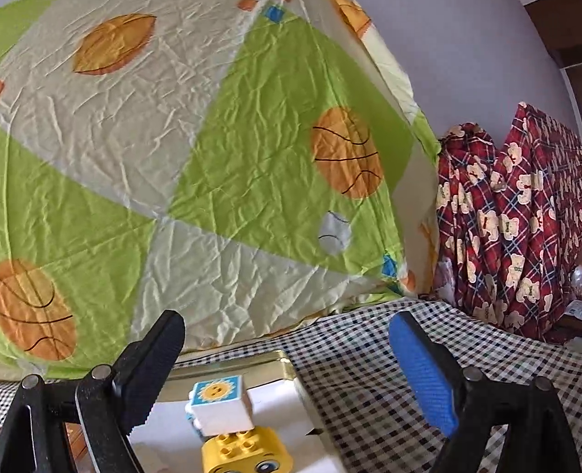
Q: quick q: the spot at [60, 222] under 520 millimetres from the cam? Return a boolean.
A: True
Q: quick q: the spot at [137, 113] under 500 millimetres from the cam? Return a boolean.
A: True
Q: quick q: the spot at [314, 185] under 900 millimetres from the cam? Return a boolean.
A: True
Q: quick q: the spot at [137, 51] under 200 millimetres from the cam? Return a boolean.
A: False
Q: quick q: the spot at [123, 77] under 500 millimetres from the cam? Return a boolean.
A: True
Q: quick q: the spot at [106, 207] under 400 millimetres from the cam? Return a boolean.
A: True
